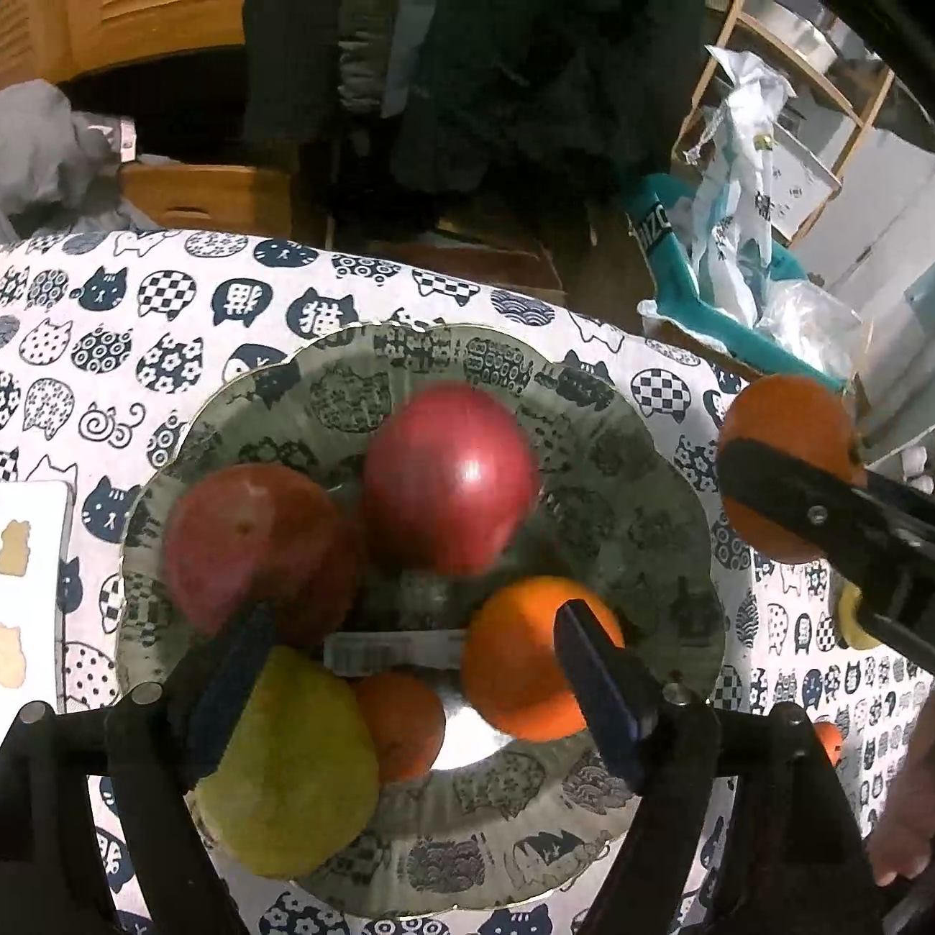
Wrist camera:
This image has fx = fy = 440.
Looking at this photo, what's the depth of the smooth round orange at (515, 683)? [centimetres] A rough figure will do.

14 cm

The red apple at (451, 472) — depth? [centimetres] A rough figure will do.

14 cm

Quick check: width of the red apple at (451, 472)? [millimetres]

62 mm

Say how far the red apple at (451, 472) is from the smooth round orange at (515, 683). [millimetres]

78 mm

